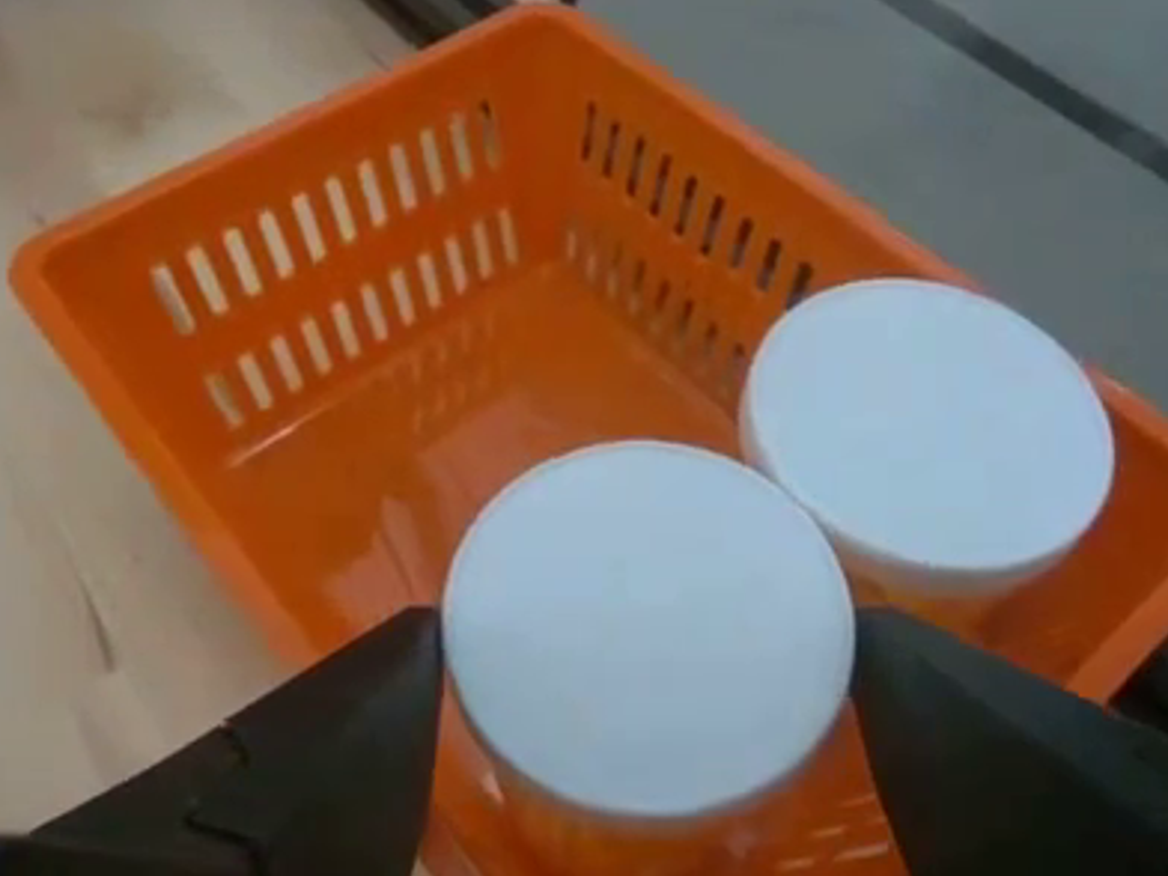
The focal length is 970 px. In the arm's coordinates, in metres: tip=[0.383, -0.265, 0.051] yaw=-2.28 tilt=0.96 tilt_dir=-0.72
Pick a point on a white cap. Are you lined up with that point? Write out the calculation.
White cap: pixel (645, 603)
Spot straight below the gripper: (650, 641)
Error right in the picture ≈ -0.001 m
Error up in the picture ≈ 0.002 m
Picture right, in the arm's axes = (cos(yaw), sin(yaw)) = (cos(-2.28), sin(-2.28)) = (-0.651, -0.759)
Picture up, in the arm's axes = (-sin(yaw), cos(yaw)) = (0.759, -0.651)
Move = error right × picture right + error up × picture up = -0.001 × (-0.651, -0.759) + 0.002 × (0.759, -0.651) = (0.002, -0.001) m
Target = tip + move = (0.383, -0.265) + (0.002, -0.001) = (0.385, -0.266) m
Distance to move = √(0.002² + (-0.001)²) = 0.002 m
Lined up (within 0.02 m)? 0.002 < 0.02, so yes
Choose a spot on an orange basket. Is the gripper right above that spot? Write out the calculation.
Orange basket: pixel (457, 281)
Spot straight below the gripper: (650, 641)
Error right in the picture ≈ -0.031 m
Error up in the picture ≈ 0.107 m
Picture right, in the arm's axes = (cos(yaw), sin(yaw)) = (cos(-2.28), sin(-2.28)) = (-0.651, -0.759)
Picture up, in the arm's axes = (-sin(yaw), cos(yaw)) = (0.759, -0.651)
Move = error right × picture right + error up × picture up = -0.031 × (-0.651, -0.759) + 0.107 × (0.759, -0.651) = (0.101, -0.046) m
Target = tip + move = (0.383, -0.265) + (0.101, -0.046) = (0.484, -0.311) m
Distance to move = √(0.101² + (-0.046)²) = 0.111 m
Lined up (within 0.02 m)? 0.111 ≥ 0.02, so no
